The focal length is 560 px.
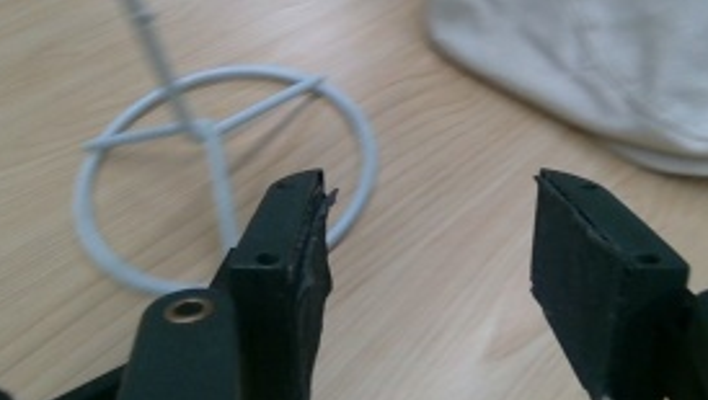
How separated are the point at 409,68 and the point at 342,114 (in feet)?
0.163

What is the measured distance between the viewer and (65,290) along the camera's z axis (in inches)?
9.17

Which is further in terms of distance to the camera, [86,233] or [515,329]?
[86,233]

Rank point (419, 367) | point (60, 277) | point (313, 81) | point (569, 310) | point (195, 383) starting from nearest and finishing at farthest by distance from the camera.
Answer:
1. point (195, 383)
2. point (569, 310)
3. point (419, 367)
4. point (60, 277)
5. point (313, 81)

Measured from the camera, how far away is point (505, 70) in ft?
0.917

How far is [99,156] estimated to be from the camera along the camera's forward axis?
0.274 metres

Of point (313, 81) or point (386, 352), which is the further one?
point (313, 81)

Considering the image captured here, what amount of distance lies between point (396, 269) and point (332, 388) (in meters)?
0.054

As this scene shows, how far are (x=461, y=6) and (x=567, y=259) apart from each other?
0.239 metres

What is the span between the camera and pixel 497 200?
0.806 ft

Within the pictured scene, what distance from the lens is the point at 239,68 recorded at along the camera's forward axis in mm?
302

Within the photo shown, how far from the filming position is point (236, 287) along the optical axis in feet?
0.246

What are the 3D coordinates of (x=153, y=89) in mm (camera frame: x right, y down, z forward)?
(-108, -60, 305)

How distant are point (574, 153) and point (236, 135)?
0.163 meters

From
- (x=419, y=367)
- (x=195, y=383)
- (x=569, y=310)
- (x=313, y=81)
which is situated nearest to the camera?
(x=195, y=383)

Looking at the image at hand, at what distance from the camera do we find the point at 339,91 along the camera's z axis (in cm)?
28.8

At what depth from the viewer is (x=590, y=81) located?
0.837 feet

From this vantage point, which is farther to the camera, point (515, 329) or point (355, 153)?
point (355, 153)

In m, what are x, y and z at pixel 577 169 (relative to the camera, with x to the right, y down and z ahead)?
(0.103, -0.014, 0.254)

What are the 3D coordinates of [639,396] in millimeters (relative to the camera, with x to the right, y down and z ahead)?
(39, 27, 75)

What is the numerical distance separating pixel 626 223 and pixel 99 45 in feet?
1.077

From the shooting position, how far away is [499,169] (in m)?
0.256

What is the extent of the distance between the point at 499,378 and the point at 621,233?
13.5 centimetres
